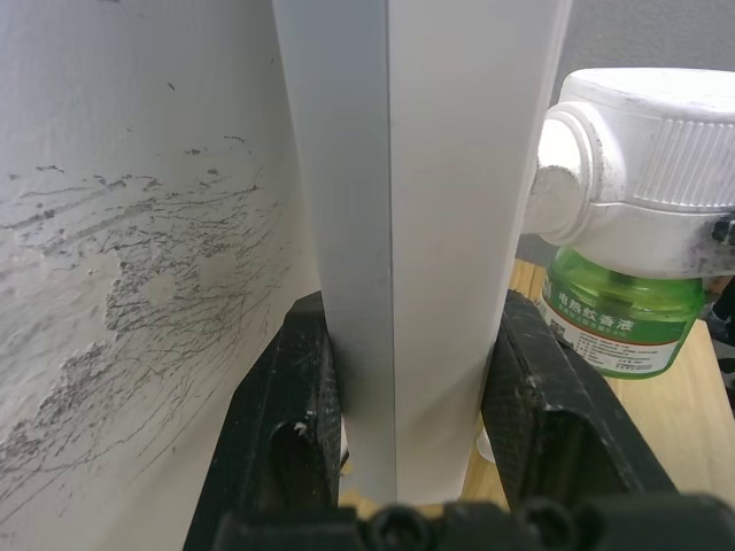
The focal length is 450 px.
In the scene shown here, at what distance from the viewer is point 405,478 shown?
0.305 feet

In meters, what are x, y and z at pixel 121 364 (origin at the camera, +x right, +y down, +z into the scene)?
(-0.052, 0.019, 0.094)

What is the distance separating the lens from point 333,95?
0.178 feet

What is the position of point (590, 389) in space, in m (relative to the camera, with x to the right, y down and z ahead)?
(0.032, 0.016, 0.064)

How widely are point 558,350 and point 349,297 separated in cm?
3.3

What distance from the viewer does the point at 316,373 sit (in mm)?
67

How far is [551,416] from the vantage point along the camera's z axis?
0.061 m

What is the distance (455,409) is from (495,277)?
2.9 cm

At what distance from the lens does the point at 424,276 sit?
0.062 metres

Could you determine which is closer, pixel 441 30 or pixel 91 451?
pixel 441 30

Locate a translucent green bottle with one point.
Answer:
[620, 327]

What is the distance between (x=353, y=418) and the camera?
8.6 cm

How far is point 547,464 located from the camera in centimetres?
6.4

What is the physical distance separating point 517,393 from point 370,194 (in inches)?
1.44

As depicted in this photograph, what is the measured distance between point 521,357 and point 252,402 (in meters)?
0.040

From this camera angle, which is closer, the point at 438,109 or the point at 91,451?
the point at 438,109

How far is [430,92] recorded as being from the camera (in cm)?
5.2
